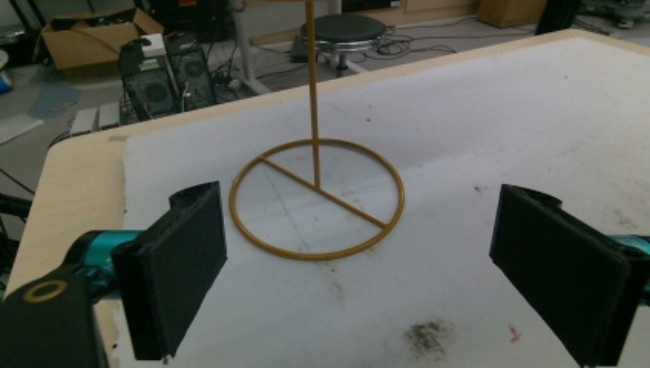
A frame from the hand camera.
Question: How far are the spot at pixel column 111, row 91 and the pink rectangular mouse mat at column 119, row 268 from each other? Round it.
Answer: pink rectangular mouse mat not visible

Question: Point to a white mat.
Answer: column 491, row 131

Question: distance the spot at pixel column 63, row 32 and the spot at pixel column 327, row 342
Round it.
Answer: 102 inches

